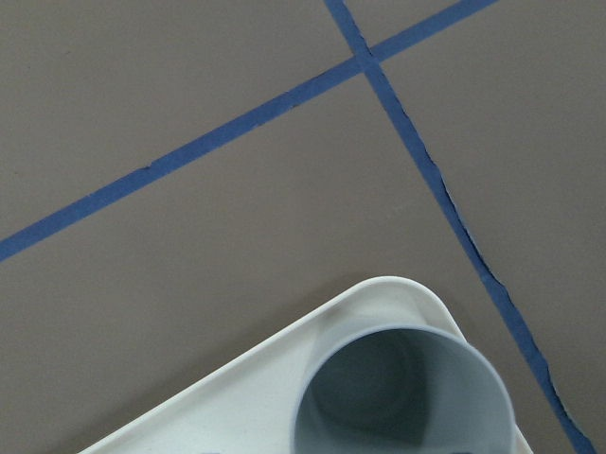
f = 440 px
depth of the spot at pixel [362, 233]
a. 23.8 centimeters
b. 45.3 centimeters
a
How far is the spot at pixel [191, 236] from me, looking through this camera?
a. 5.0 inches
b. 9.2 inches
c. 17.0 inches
b
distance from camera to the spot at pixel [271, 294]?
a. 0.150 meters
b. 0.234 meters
b
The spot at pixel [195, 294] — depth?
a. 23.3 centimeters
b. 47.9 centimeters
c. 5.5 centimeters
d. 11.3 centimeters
a
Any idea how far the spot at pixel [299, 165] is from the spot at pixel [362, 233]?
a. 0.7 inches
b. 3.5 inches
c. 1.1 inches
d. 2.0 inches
d
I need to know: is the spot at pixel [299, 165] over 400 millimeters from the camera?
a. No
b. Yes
a
